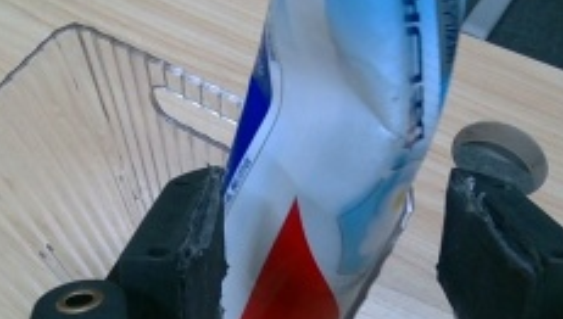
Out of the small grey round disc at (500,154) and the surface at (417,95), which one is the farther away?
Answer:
The small grey round disc at (500,154)
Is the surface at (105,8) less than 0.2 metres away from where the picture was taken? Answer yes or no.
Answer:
No
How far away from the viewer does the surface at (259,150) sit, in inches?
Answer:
4.2 inches
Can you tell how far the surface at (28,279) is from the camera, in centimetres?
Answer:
17.9 centimetres
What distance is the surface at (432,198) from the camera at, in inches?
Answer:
10.2 inches
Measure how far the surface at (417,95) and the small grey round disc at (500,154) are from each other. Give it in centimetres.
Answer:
21.9 centimetres
